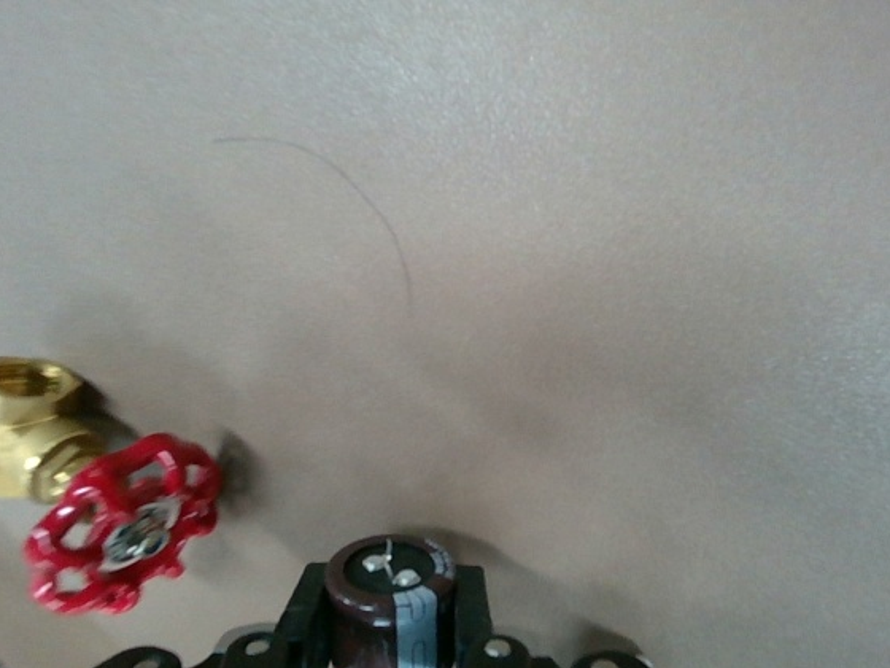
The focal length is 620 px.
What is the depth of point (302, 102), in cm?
14.4
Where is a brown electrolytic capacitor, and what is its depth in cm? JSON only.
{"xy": [388, 581], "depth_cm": 14.1}
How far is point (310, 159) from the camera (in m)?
0.15
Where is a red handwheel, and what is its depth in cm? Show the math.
Location: (145, 516)
Endpoints: (60, 611), (191, 443)
Size in the image = sqrt((191 - 60)^2 + (611 - 443)^2) = 213 px
Actual size: about 4.9 cm
Depth = focal length * actual size / size in the image = 620 * 4.9 / 213 = 14.3 cm
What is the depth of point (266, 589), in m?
0.19
